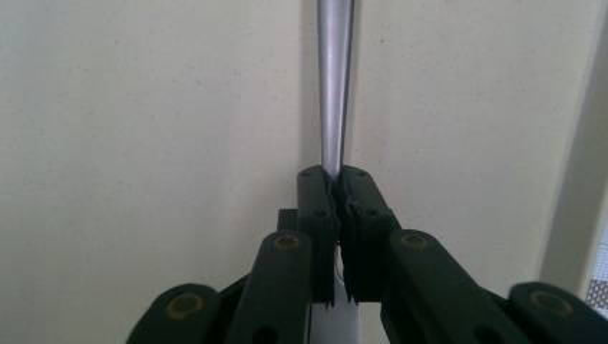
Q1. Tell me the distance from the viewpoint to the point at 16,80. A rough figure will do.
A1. about 4 inches

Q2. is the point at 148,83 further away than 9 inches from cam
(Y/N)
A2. N

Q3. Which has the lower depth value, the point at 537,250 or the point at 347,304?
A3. the point at 347,304

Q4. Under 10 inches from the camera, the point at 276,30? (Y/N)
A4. Y

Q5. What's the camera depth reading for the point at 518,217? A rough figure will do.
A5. about 5 inches

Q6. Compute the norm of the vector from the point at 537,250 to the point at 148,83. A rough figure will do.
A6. about 6 inches

